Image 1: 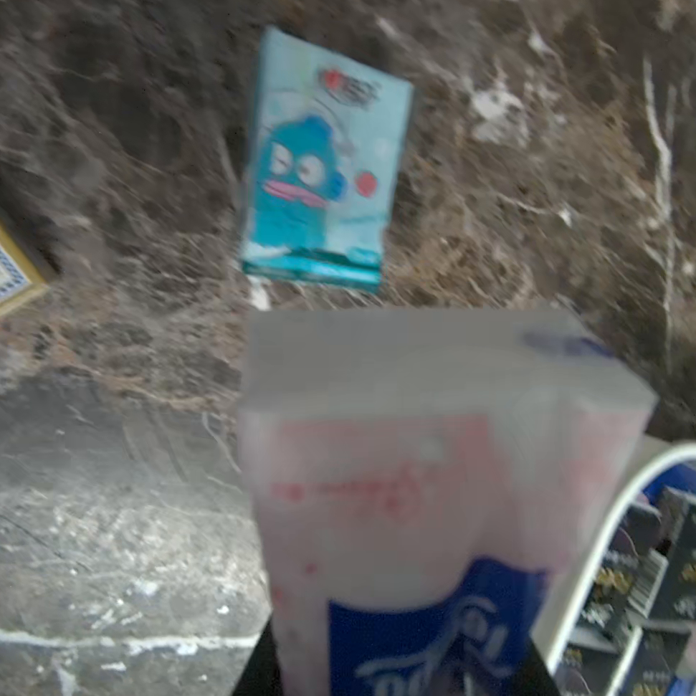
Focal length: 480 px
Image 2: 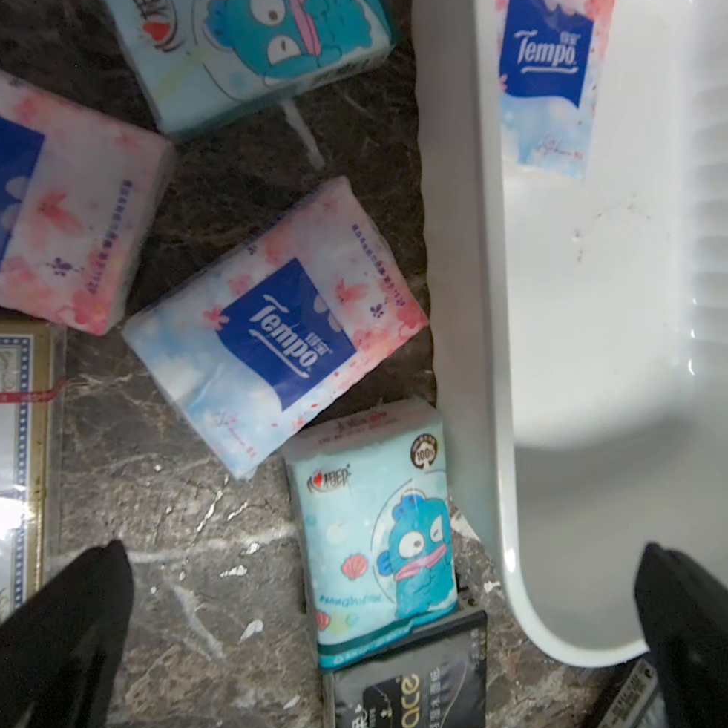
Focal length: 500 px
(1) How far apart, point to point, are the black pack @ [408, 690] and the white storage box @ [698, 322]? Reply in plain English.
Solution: The direct distance between the black pack @ [408, 690] and the white storage box @ [698, 322] works out to 19.2 centimetres.
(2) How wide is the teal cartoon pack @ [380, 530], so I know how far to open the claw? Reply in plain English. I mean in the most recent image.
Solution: The real-world width of the teal cartoon pack @ [380, 530] is close to 5.0 centimetres.
